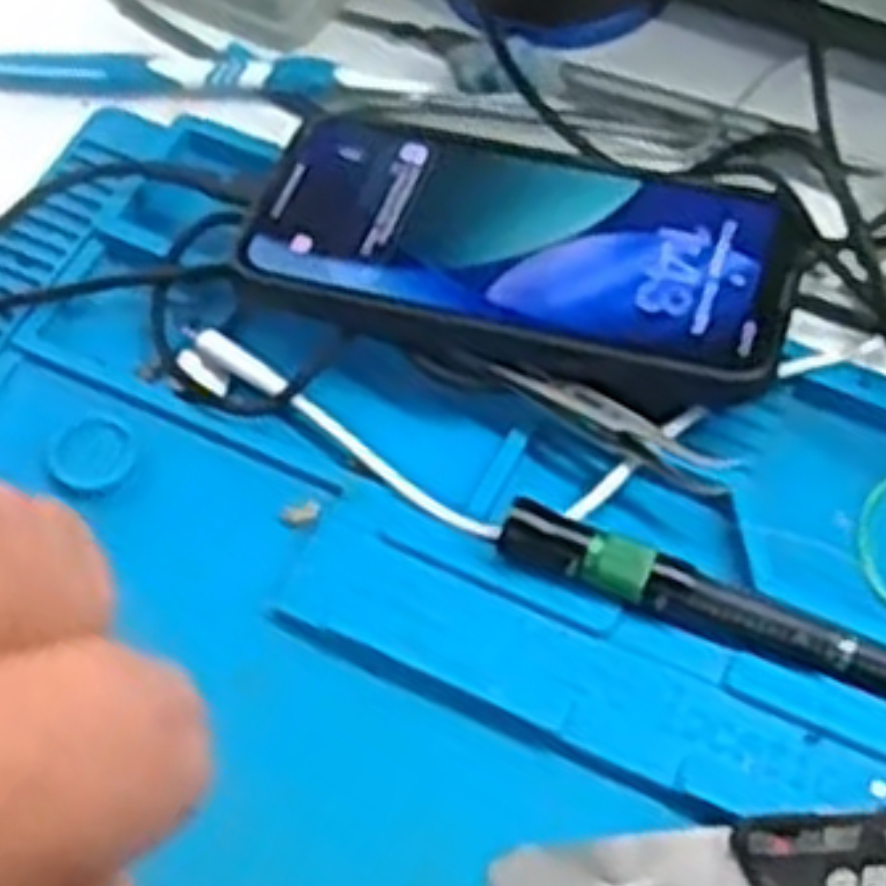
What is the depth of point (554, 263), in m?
0.48
